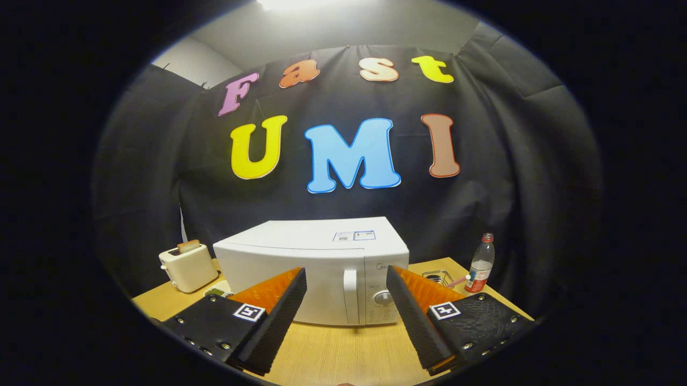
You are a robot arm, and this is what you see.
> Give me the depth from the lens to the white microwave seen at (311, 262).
About 0.254 m
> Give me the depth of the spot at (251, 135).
About 0.652 m
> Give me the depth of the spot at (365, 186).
About 0.614 m
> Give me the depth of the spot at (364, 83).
About 0.599 m
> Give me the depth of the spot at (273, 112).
About 0.645 m
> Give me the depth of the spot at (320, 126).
About 0.621 m
